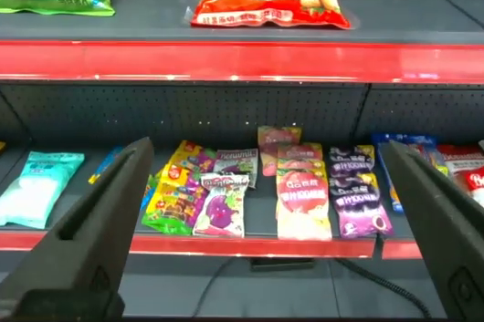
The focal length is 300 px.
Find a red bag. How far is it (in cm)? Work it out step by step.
Position in the image: (226, 10)
Opposite edges: (197, 8), (340, 11)
Apparent span = sqrt((340 - 197)**2 + (11 - 8)**2) = 143 px
Real span ~ 16.1 cm
Distance = focal length * real span / apparent span = 300 * 16.1 / 143 = 33.8 cm
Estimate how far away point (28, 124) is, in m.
0.80
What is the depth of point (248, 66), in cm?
32.7
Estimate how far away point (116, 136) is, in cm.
81.8
